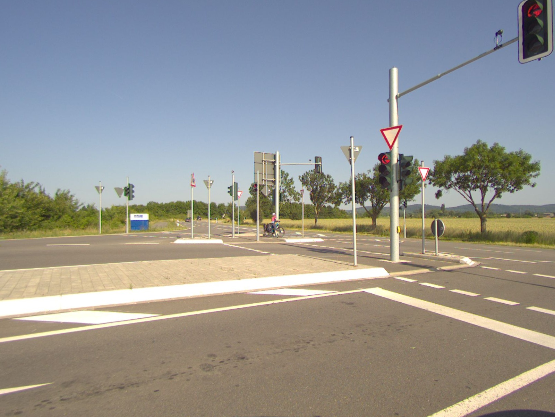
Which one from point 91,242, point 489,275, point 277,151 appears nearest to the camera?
point 489,275

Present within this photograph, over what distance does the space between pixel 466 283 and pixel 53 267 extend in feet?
29.3

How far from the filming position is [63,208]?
38.8 m

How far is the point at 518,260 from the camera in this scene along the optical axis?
11822 millimetres

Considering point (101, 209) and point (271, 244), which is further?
point (101, 209)

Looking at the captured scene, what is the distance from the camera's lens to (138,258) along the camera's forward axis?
10.2 meters

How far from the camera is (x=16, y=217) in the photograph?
2725 cm

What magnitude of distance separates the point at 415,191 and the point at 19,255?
152ft

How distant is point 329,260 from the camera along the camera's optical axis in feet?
31.0

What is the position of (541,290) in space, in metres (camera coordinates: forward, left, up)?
(6.89, -5.21, -1.55)

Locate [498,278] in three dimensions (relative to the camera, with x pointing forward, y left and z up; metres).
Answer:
(8.04, -5.12, -1.56)

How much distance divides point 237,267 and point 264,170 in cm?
1781

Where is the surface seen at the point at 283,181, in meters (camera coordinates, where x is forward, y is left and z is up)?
(70.87, -1.24, 5.40)

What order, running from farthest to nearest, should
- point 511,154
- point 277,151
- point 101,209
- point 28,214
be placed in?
1. point 101,209
2. point 511,154
3. point 28,214
4. point 277,151

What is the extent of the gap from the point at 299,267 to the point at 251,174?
17271 mm

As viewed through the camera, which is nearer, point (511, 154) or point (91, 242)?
point (91, 242)

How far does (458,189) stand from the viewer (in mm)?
35203

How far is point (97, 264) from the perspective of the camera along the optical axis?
788 cm

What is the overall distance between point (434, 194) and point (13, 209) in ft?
133

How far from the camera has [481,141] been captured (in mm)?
32693

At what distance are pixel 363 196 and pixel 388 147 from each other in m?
42.3

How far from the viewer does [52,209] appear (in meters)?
34.3

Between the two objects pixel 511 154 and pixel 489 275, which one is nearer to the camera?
pixel 489 275
